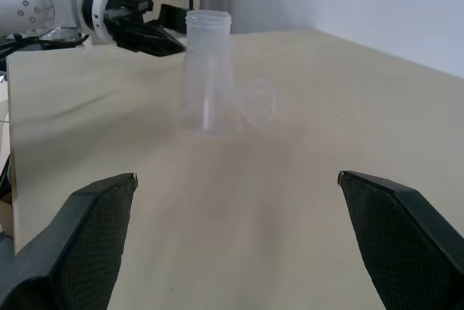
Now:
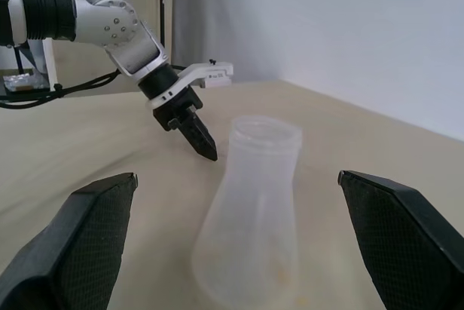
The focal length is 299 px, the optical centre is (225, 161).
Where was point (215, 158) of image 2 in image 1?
moved
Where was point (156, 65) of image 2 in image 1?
moved
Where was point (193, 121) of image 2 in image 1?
moved
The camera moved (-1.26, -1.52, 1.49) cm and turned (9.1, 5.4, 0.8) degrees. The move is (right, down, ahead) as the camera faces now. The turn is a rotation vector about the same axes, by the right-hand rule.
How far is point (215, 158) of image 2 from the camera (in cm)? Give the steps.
Same point in image 1: it moved, so can't triangulate
Depth ≈ 37.9 cm
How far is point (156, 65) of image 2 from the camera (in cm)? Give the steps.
Same point in image 1: it moved, so can't triangulate
Depth ≈ 32.9 cm
